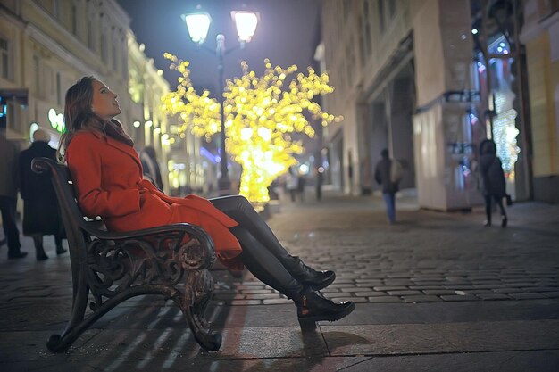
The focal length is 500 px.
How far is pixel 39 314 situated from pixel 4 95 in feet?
21.0

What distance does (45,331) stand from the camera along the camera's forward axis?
11.0 feet

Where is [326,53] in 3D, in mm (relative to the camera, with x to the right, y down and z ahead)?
(4824, -13598, 51781)

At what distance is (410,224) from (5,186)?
783cm

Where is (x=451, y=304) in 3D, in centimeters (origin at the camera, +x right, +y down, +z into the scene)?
(133, 92, 390)

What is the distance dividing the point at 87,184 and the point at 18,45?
16.4m

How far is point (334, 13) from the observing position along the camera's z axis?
140ft

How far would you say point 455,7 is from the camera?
13516 millimetres

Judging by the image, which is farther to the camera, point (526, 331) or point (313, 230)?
point (313, 230)

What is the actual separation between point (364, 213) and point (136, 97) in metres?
23.1

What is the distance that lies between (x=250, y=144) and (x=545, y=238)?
1285cm

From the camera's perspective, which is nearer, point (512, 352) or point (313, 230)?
point (512, 352)

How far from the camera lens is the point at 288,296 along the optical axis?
330 cm

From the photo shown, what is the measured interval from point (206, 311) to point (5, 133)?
5287 mm

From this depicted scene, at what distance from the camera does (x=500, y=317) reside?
3500 mm

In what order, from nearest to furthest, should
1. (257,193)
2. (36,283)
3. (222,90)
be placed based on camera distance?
1. (36,283)
2. (222,90)
3. (257,193)

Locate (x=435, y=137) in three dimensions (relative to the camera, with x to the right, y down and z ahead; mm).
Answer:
(4390, -1359, 14180)

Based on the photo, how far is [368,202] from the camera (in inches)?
864

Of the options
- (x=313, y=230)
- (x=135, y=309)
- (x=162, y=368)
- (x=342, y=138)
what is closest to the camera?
(x=162, y=368)

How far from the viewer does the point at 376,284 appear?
190 inches

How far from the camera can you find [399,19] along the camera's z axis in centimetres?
1836

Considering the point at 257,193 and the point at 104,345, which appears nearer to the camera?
the point at 104,345

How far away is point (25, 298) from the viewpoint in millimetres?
4375
